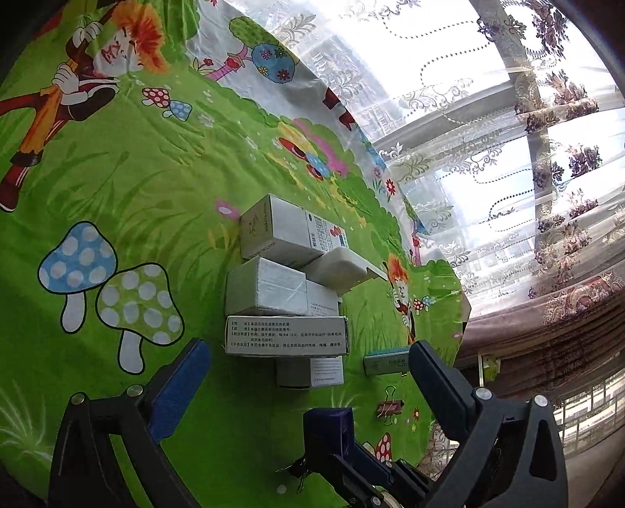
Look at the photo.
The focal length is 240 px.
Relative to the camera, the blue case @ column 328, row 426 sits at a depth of 0.13 m.
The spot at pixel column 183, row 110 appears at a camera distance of 0.18 m.
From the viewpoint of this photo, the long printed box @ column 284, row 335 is 0.13 m away.
